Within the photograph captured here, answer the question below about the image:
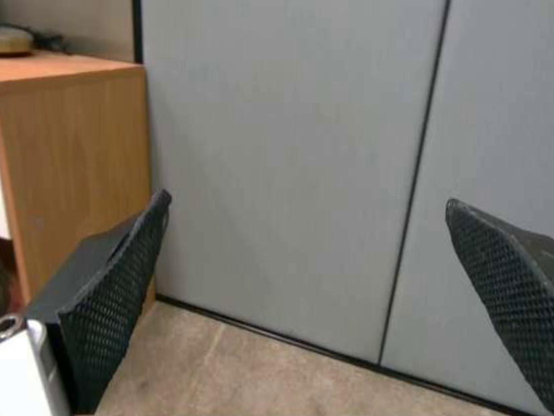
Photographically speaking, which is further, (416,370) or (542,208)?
(416,370)

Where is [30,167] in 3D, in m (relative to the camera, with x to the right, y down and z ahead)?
(-0.324, -0.039, 0.434)

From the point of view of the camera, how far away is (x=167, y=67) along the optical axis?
24.99 inches

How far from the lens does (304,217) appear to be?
0.641 meters

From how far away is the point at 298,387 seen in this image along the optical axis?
0.635 m

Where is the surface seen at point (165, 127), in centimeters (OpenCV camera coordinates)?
(-22.5, -12.1, 66.9)

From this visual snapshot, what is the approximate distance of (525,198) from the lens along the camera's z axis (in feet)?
1.726

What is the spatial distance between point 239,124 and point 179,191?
0.588 ft

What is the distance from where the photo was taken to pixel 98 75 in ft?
1.746

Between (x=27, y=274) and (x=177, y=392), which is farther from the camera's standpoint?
(x=177, y=392)

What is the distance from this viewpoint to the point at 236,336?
730 mm

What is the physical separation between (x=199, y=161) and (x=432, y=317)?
51.7cm

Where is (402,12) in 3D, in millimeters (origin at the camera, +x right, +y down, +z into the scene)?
(197, -230, 509)

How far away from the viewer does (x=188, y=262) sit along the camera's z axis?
2.443ft

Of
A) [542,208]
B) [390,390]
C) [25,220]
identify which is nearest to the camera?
[25,220]

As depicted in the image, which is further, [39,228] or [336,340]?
[336,340]

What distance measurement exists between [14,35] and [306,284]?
24.03 inches

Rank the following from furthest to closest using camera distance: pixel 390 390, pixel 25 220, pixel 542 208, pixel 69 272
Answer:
1. pixel 390 390
2. pixel 542 208
3. pixel 25 220
4. pixel 69 272

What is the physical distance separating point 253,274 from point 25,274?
392 mm

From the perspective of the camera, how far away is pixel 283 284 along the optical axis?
2.273 ft

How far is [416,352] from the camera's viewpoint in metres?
0.653

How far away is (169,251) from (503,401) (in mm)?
737

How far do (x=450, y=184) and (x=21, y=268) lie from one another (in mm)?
660
